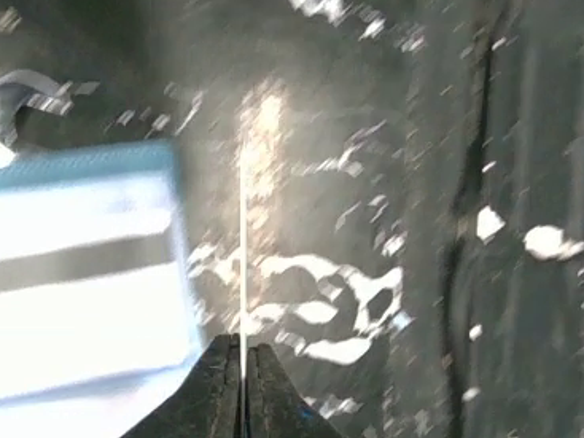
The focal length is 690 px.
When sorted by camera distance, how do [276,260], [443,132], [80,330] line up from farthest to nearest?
1. [443,132]
2. [276,260]
3. [80,330]

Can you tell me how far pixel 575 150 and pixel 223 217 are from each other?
16.4 cm

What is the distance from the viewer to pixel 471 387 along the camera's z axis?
0.300 meters

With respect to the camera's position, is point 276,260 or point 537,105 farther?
point 537,105

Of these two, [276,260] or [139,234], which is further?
[276,260]

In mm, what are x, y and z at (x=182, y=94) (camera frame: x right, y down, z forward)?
(-43, -47, 268)

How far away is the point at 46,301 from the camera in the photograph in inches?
8.99

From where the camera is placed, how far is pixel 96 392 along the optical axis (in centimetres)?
23.7

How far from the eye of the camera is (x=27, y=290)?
22.6cm

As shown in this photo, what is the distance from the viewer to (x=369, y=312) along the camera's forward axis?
11.19 inches

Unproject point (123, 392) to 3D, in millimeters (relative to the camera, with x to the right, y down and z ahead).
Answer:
(-61, 62, 241)

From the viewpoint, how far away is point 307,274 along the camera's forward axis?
278 millimetres

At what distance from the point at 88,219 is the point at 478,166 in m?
0.170

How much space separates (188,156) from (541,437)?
198 mm

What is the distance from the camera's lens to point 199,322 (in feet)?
0.866

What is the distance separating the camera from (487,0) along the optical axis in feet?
1.022

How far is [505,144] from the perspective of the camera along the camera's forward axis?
1.022 ft

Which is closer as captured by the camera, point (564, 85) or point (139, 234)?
point (139, 234)

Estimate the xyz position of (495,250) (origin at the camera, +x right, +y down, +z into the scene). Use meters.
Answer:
(0.089, 0.015, 0.307)

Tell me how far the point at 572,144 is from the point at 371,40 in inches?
4.12

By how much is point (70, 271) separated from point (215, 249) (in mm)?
59

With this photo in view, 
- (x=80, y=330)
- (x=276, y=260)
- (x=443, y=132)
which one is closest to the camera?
(x=80, y=330)

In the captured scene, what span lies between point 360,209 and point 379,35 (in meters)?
0.072
